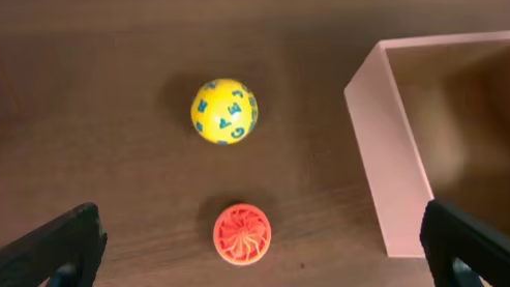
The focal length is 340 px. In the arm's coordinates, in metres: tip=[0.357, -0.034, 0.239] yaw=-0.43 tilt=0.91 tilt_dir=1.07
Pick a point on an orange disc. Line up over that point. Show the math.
Orange disc: pixel (242, 232)
Going straight down, the gripper lands at: (242, 248)
Gap right in the picture ≈ 0.000 m
Gap up in the picture ≈ 0.013 m
Picture right, in the arm's axes = (cos(yaw), sin(yaw)) = (cos(-0.43), sin(-0.43)) = (0.909, -0.417)
Picture up, in the arm's axes = (-sin(yaw), cos(yaw)) = (0.417, 0.909)
Move = gap right × picture right + gap up × picture up = 0.000 × (0.909, -0.417) + 0.013 × (0.417, 0.909) = (0.005, 0.012) m
Goal = tip + move = (0.357, -0.034) + (0.005, 0.012) = (0.362, -0.022) m
Length of the move = √(0.005² + 0.012²) = 0.013 m
Lined up to begin with (within 0.02 m)? 0.013 < 0.02, so yes
